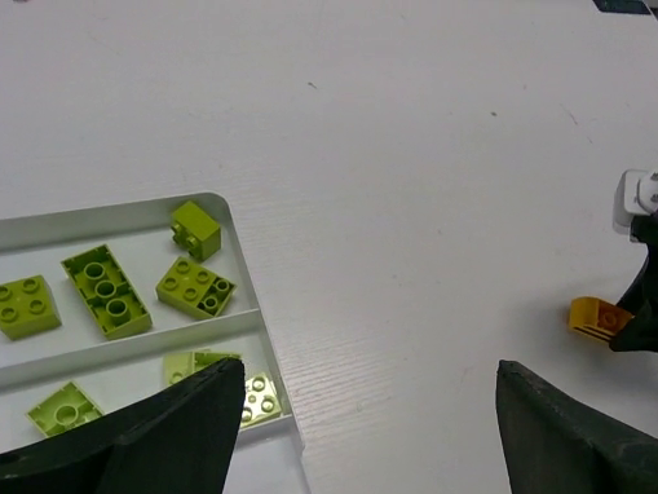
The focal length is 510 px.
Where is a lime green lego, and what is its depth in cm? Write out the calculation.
Pixel: (23, 303)
Edges: (16, 281), (32, 334)
Apparent span = √((32 − 16)² + (334 − 281)²) = 55 px
Physical span ≈ 3.7 cm
Distance from the camera = focal length × physical span ÷ apparent span = 510 × 3.7 ÷ 55 = 34.3 cm
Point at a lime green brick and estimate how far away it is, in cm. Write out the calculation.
Pixel: (195, 230)
Edges: (175, 211), (215, 251)
Apparent span = √((215 − 175)² + (251 − 211)²) = 57 px
Physical span ≈ 4.1 cm
Distance from the camera = focal length × physical span ÷ apparent span = 510 × 4.1 ÷ 57 = 36.7 cm
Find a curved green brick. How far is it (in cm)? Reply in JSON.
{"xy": [69, 409], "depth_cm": 31.6}
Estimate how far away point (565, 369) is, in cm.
46.0
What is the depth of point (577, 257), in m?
0.519
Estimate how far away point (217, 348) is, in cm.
37.6
